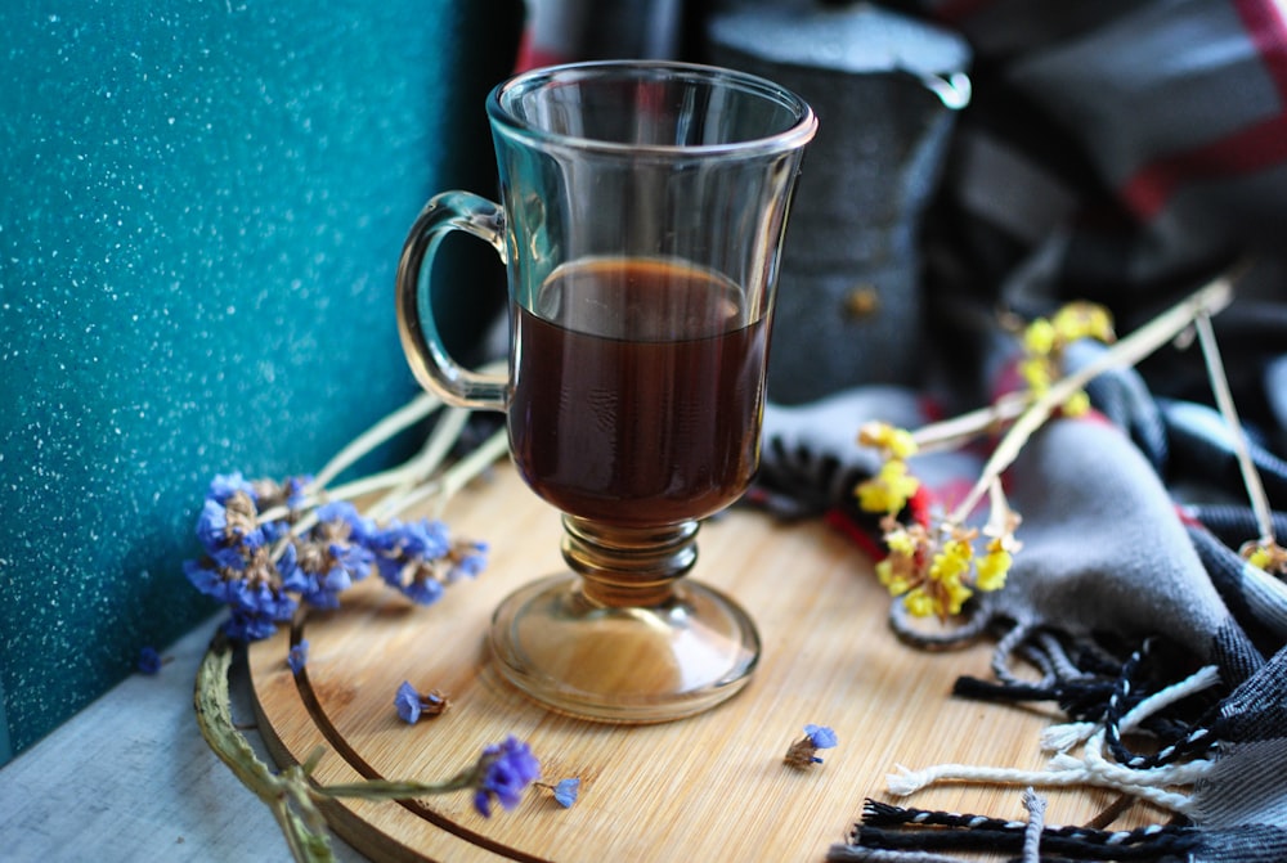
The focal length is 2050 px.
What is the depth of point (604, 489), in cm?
44.7
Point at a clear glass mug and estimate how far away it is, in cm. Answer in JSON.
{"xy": [623, 360], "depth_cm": 43.3}
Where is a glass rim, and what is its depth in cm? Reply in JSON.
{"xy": [644, 73], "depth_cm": 46.6}
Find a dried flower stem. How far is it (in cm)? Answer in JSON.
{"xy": [1092, 371], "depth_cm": 54.6}
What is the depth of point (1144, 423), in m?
0.55
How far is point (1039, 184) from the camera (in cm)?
63.1
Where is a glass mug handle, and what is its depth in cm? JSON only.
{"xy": [422, 305], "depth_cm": 46.7}
